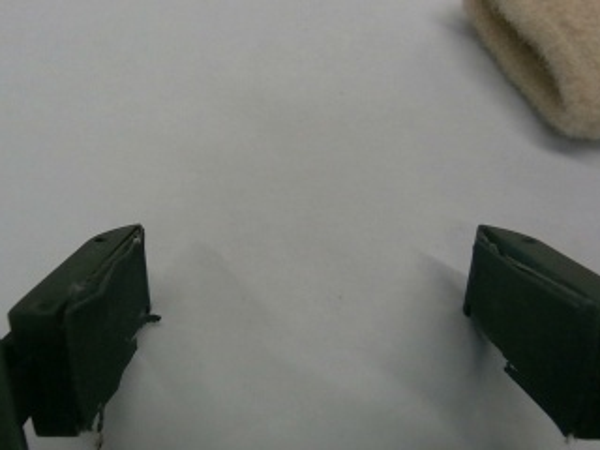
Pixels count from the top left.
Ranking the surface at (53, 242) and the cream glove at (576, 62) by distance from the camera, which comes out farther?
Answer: the cream glove at (576, 62)
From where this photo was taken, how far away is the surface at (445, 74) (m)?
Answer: ~0.152 m
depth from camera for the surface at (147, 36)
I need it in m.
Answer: ~0.152 m
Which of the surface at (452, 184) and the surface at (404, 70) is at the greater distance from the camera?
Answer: the surface at (404, 70)
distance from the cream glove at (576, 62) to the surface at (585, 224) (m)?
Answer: ~0.051 m
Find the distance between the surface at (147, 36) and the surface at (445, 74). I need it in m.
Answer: ~0.113 m
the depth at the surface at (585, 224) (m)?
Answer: ~0.126 m
